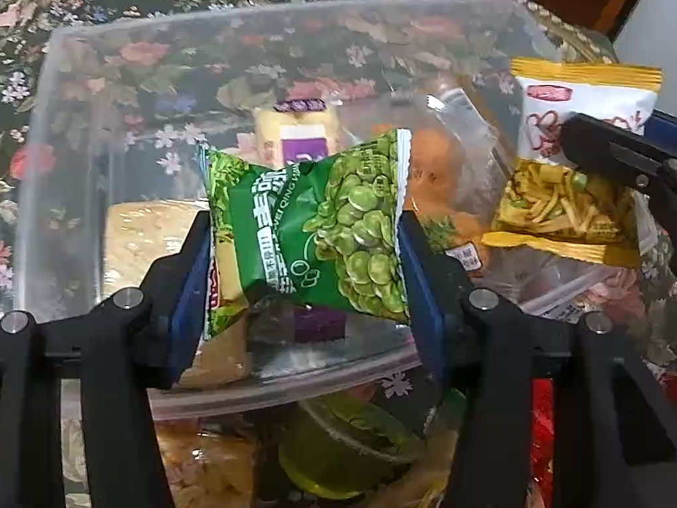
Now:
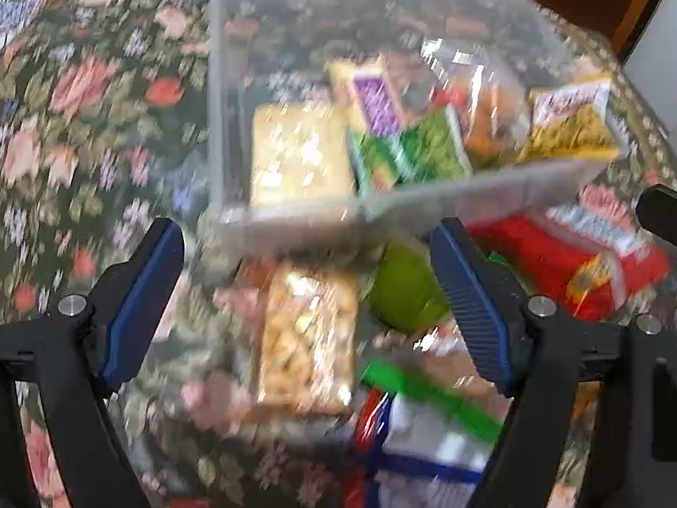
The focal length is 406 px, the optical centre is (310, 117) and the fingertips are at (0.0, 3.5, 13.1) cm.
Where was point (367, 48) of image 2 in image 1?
[299, 73]
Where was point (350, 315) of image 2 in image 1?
[244, 492]
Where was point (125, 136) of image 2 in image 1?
out of view
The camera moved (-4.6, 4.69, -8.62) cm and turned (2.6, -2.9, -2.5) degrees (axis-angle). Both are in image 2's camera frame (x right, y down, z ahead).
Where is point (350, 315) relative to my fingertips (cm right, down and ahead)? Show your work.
Match in image 1: (244, 492)
Lens distortion: too large to triangulate
Depth by eye ≈ 18.0 cm
Right of the camera ≈ 1.9 cm
Down from the camera ≈ 9.6 cm
From the fingertips = (right, down, depth) - fingertips = (1.9, 9.6, 18.0) - (0.0, 3.5, 13.1) = (1.9, 6.1, 4.9) cm
Is that point where the fingertips would close? no
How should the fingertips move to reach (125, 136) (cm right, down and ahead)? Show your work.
Match in image 1: out of view, so can't triangulate
Depth by eye ≈ 26.0 cm
Right of the camera ≈ -12.8 cm
Down from the camera ≈ 1.3 cm
From the fingertips = (right, down, depth) - fingertips = (-12.8, 1.3, 26.0) - (0.0, 3.5, 13.1) = (-12.8, -2.2, 12.9) cm
Is that point where the fingertips would close? no
